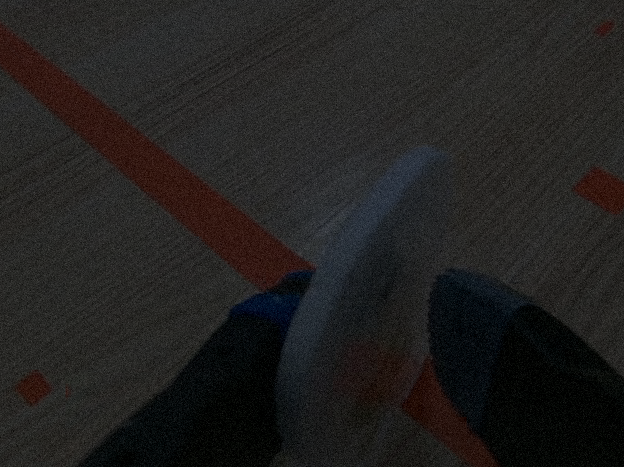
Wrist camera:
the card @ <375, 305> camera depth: 5in.
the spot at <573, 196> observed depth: 8in.
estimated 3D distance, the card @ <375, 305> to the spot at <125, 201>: 5in.
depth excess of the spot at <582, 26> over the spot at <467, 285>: 6in.
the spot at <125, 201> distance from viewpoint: 9in.
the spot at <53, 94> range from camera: 11in.
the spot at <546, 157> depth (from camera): 9in.
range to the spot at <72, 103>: 11in.
